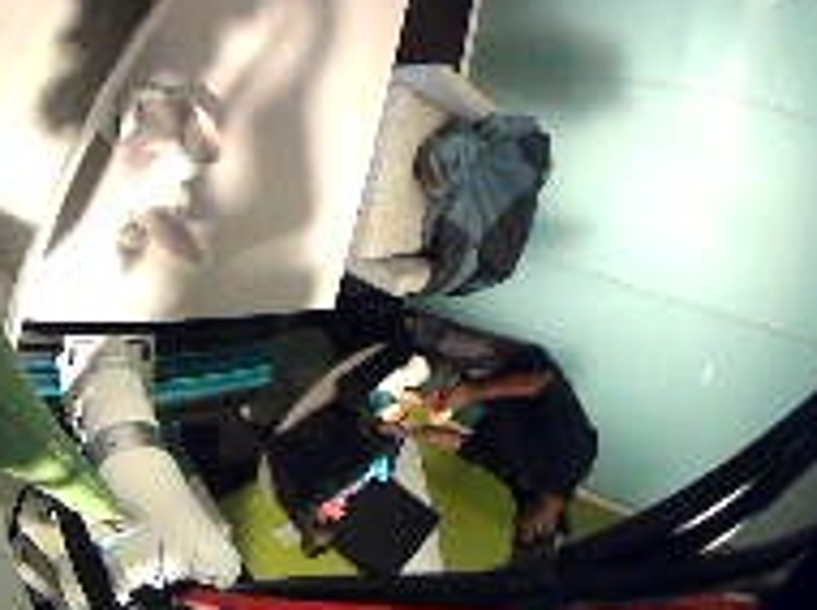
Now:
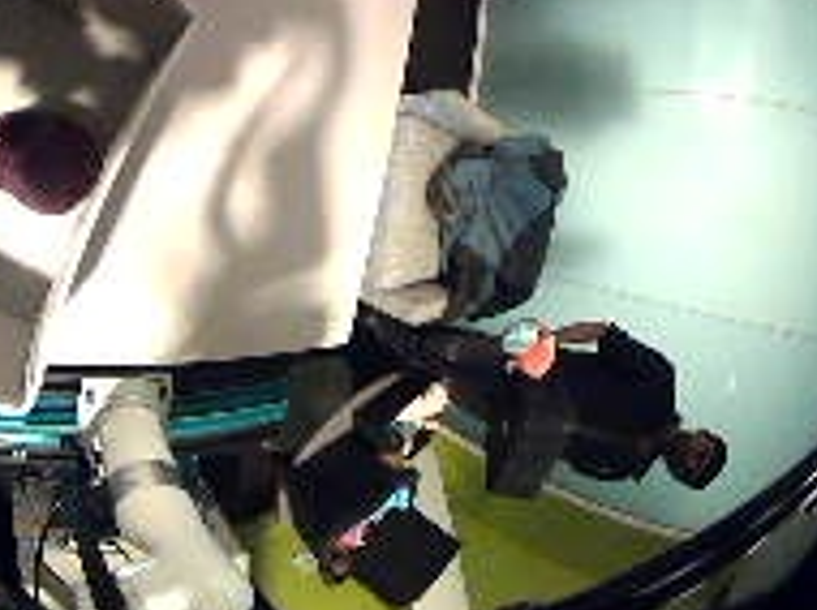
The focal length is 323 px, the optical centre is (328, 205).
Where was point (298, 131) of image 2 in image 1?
[287, 92]
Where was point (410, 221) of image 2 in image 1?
[397, 192]
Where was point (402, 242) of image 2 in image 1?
[388, 213]
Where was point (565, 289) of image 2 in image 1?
[547, 271]
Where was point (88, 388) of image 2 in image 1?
[69, 348]
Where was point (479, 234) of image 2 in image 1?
[464, 210]
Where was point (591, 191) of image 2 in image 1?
[577, 176]
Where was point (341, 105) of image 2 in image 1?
[333, 67]
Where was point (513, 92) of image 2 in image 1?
[505, 72]
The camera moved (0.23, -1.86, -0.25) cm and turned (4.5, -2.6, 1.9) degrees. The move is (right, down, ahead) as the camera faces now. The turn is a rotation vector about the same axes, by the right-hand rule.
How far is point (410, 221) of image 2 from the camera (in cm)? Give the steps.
In image 1: (397, 192)
Lens distortion: small
Corrected for the turn = (397, 192) rotated by (-4.5, 2.6, -1.9) degrees = (412, 215)
Parallax in y = 215 − 221 = -6 px, too small to triangulate
Estimated depth ≈ 117.3 cm
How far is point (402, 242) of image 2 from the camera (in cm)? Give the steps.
In image 1: (388, 213)
Lens distortion: small
Corrected for the turn = (388, 213) rotated by (-4.5, 2.6, -1.9) degrees = (404, 236)
Parallax in y = 236 − 242 = -6 px, too small to triangulate
Estimated depth ≈ 116.1 cm
